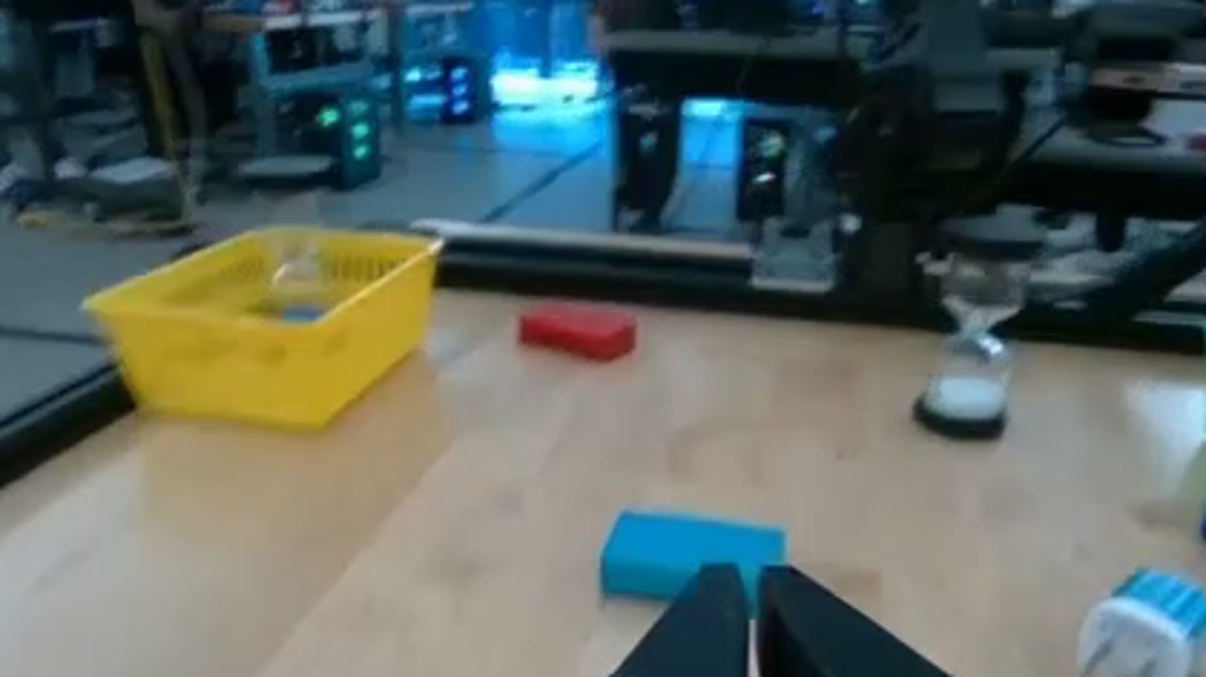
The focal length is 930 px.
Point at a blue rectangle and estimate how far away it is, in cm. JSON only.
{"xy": [661, 543], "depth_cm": 32.5}
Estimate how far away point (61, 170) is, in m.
3.794
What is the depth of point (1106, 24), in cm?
33.7
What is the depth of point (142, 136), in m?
4.017
